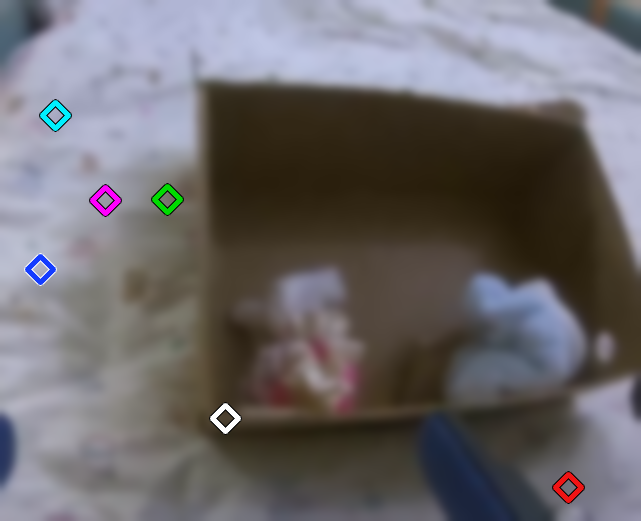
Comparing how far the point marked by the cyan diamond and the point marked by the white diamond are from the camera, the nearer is the point marked by the white diamond.
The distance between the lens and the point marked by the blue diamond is 12 in.
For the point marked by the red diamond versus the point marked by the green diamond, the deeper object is the point marked by the green diamond.
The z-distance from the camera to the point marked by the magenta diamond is 14 in.
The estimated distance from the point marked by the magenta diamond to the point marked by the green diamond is 2 in.
